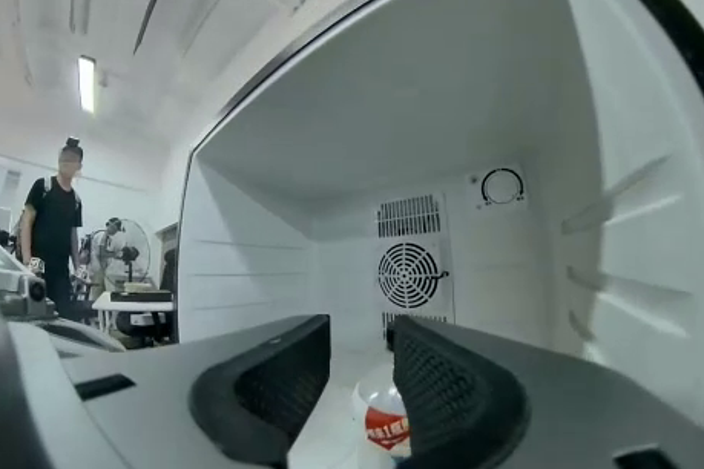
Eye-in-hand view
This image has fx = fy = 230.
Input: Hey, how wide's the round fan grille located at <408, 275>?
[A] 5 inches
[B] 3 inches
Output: [B] 3 inches
